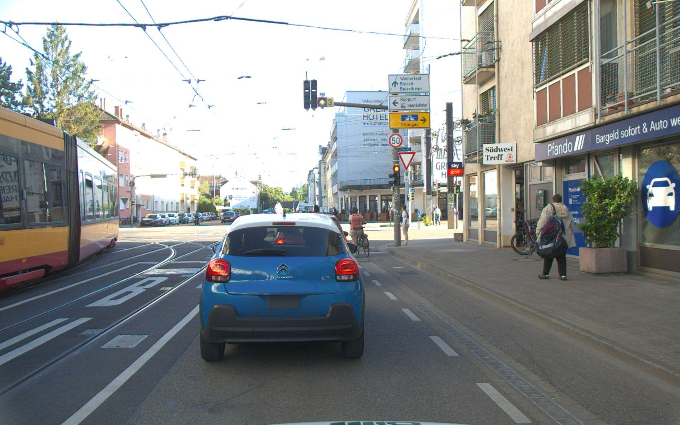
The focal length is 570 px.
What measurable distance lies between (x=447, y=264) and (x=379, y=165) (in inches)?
2365

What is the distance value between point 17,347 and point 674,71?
10218 mm

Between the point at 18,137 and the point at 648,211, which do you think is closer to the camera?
the point at 18,137

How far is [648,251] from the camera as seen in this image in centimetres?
1125

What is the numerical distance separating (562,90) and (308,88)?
1182 cm

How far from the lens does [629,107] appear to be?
10506 mm

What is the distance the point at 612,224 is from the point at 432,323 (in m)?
5.37

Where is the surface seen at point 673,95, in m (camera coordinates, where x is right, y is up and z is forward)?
(5.36, 1.76, 9.34)

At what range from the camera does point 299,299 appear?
5.51 metres

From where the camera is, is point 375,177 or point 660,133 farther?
point 375,177

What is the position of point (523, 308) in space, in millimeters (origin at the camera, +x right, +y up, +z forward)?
(2684, -1426, 8620)

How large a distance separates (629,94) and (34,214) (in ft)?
37.6

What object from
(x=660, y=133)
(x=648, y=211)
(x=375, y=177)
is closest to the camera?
(x=660, y=133)

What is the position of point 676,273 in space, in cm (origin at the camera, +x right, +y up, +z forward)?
(599, -111, 1036)

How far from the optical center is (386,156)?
74519mm

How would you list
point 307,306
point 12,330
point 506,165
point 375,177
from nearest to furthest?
point 307,306 → point 12,330 → point 506,165 → point 375,177

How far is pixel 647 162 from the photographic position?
1148cm

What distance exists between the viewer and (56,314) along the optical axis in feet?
28.9

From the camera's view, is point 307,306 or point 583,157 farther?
point 583,157

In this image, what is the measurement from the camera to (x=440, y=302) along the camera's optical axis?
9831mm

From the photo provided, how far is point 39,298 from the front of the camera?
10.3 metres

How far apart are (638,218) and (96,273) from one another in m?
12.5

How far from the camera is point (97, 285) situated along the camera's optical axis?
12020mm
